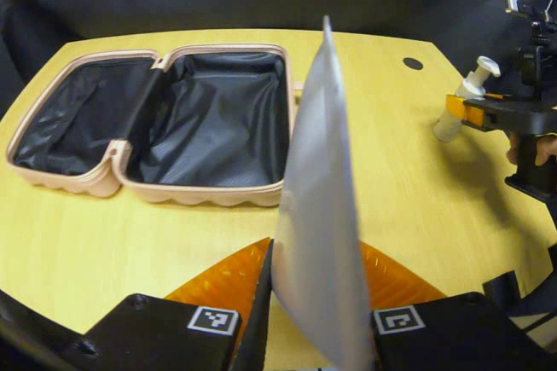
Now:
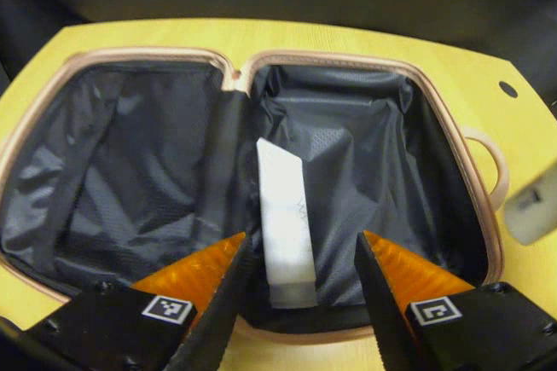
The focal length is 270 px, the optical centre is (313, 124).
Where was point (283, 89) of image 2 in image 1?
[197, 70]
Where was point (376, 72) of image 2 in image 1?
[255, 54]
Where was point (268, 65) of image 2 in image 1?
[184, 55]
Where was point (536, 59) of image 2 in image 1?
[459, 36]
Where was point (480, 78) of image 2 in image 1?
[383, 55]
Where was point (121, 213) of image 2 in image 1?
[92, 133]
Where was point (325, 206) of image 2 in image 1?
[200, 132]
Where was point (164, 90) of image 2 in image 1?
[125, 74]
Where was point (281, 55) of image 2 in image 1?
[192, 48]
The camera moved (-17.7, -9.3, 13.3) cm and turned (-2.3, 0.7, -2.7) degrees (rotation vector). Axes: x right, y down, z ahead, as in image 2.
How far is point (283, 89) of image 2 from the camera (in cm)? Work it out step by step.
Match in image 1: (197, 70)
Lens distortion: too large to triangulate
Depth ~ 31.2 cm
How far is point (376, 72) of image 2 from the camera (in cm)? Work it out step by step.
Match in image 1: (255, 54)
Lens distortion: too large to triangulate
Depth ~ 31.5 cm
